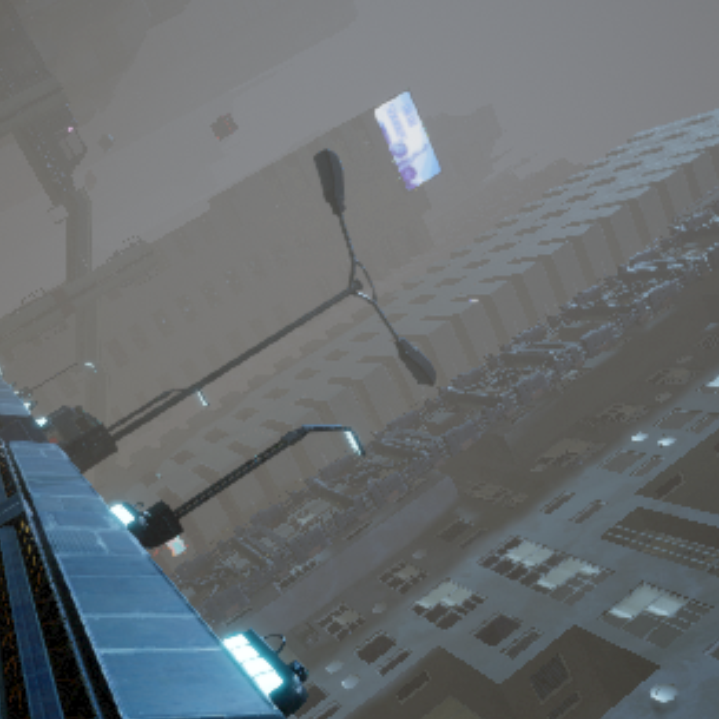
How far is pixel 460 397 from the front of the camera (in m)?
36.3

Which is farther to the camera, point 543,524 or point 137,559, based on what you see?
point 543,524

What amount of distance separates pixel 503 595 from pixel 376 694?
5.48m

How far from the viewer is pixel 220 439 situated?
55.8 m

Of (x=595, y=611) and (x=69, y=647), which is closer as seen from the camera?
(x=69, y=647)

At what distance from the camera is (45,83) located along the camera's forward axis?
5758 centimetres

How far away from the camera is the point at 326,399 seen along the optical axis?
5266cm

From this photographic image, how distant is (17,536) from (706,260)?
122ft

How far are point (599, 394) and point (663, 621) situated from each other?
1458 cm

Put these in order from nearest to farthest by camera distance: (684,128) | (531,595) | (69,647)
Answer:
(69,647)
(531,595)
(684,128)

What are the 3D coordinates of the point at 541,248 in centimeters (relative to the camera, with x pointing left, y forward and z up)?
(-1342, 6332, 813)

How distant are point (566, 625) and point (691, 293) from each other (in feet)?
80.0

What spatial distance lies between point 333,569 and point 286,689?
24.2 m

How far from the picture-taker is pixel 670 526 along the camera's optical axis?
2671 centimetres

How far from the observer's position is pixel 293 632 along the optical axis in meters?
27.7

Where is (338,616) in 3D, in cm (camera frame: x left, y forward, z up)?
(88, 2842, -996)

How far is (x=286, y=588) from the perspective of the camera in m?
28.7

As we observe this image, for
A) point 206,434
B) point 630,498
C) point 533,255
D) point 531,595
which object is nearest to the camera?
point 531,595

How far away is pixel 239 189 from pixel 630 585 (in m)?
65.6

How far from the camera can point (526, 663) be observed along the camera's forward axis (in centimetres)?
2247

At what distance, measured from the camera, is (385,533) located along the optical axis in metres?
30.5

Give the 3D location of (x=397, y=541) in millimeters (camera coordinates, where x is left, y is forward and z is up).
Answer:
(-1405, 30822, -7500)

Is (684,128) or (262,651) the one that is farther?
(684,128)
